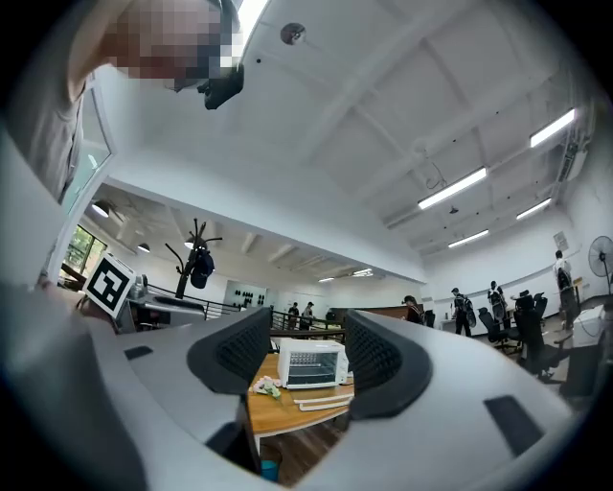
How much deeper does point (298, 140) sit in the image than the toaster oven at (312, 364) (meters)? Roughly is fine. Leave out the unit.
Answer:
1.3
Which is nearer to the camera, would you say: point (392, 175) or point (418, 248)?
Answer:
point (392, 175)
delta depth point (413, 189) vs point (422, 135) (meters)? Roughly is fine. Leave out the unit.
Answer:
0.9
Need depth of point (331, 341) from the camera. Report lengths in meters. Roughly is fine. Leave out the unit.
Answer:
1.0
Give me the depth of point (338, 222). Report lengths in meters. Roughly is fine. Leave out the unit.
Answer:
2.5
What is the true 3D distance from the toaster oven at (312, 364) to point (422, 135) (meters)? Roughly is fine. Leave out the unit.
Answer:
3.3
